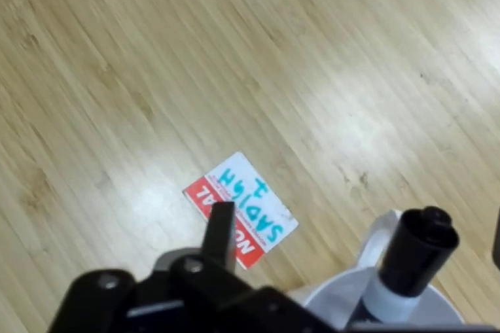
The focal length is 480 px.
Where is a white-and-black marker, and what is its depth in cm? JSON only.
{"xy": [425, 238], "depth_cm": 13.3}
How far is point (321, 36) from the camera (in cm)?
28.5
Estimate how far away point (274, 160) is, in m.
0.254
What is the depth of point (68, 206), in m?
0.221
